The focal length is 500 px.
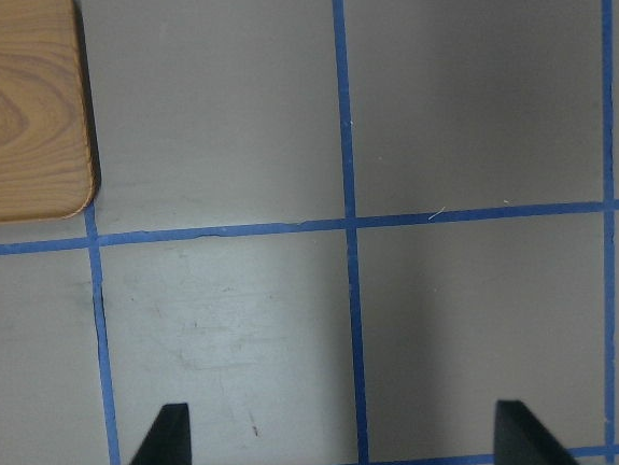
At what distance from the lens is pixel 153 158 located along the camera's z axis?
1.501 ft

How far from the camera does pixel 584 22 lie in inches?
17.85

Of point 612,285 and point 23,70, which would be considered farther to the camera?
point 612,285

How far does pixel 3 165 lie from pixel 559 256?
52.4 centimetres

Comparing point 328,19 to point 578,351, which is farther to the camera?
point 578,351

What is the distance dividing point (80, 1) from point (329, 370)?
41.1cm

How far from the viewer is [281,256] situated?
46.8 cm

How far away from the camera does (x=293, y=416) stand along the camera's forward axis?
1.580 feet

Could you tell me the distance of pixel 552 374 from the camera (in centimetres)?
48.2

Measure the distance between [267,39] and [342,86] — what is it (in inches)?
3.16

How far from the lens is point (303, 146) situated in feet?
1.506

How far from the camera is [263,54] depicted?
451 mm

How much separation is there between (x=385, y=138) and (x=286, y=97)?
0.323ft

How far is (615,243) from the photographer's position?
0.472 metres

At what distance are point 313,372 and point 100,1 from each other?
39.5 cm

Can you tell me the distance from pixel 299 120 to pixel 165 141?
125mm

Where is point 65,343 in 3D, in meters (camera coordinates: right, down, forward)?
(-0.233, 0.106, 0.471)

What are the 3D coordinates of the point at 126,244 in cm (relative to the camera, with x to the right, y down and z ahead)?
(-17.1, 1.2, 46.4)

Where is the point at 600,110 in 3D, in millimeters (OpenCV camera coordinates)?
(267, -113, 461)

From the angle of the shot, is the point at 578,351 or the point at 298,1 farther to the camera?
the point at 578,351

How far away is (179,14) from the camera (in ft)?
1.466
